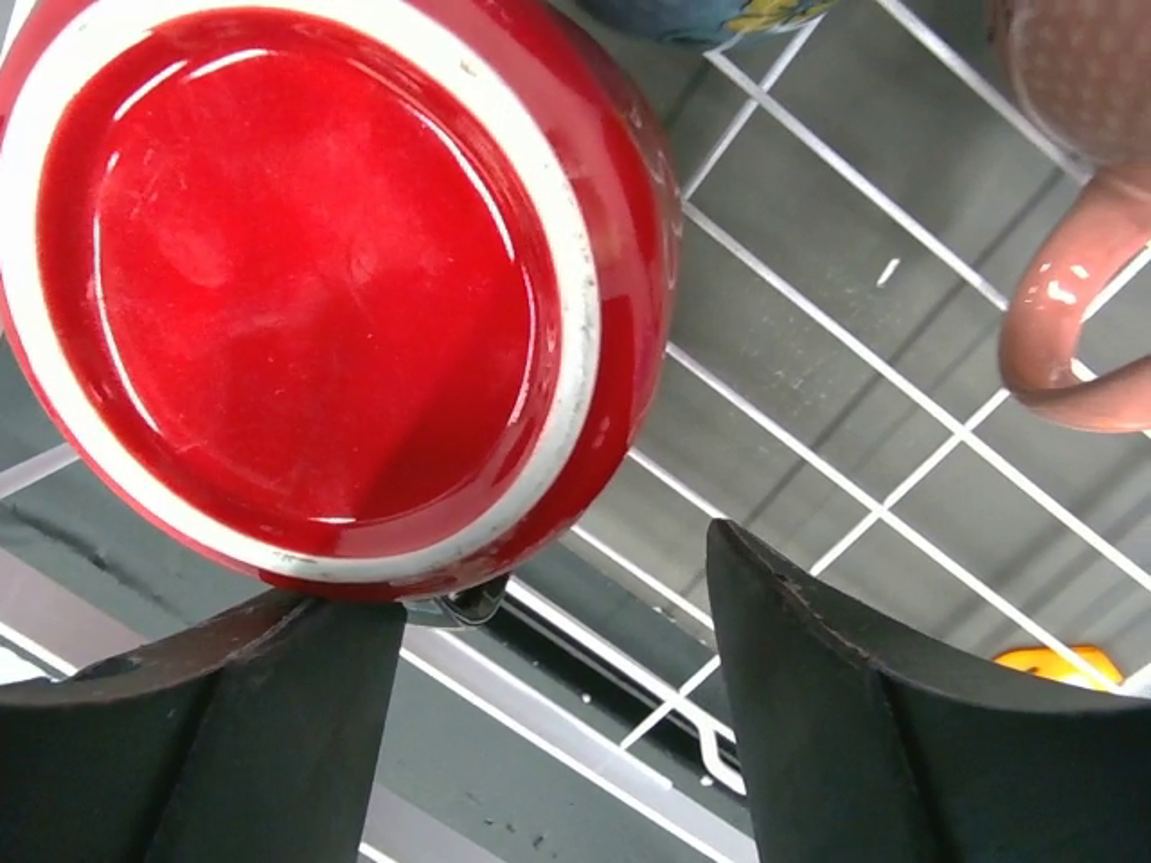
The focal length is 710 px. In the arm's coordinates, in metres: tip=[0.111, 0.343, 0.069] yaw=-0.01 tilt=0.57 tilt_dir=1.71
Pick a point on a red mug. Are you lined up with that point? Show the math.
Red mug: at (337, 252)
Going straight down, the gripper lands at: (579, 447)
Error right in the picture ~ -0.024 m
Error up in the picture ~ 0.059 m
Picture right, in the arm's axes = (cos(yaw), sin(yaw)) = (cos(-0.01), sin(-0.01)) = (1.000, -0.010)
Picture up, in the arm's axes = (-sin(yaw), cos(yaw)) = (0.010, 1.000)
Move = error right * picture right + error up * picture up = -0.024 * (1.000, -0.010) + 0.059 * (0.010, 1.000) = (-0.023, 0.059) m
New position = tip + move = (0.111, 0.343) + (-0.023, 0.059) = (0.088, 0.402) m
Length of the move = sqrt((-0.023)**2 + 0.059**2) = 0.063 m
Lined up (within 0.02 m)? 0.063 >= 0.02, so no
